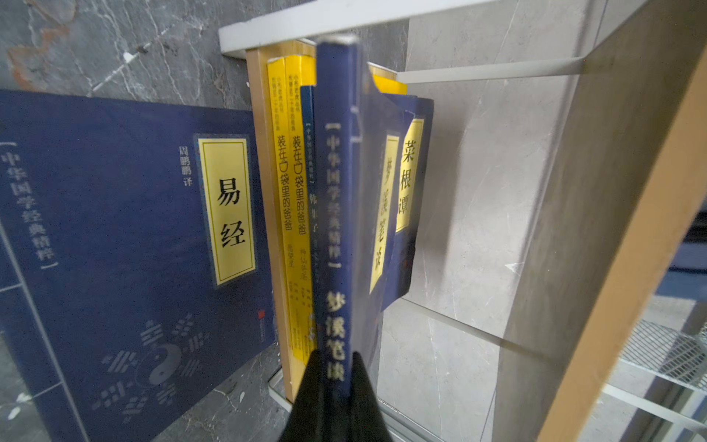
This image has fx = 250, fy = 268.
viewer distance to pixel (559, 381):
3.9 in
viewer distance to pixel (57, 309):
4.3 in
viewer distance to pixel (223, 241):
6.7 in
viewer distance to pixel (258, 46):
5.3 in
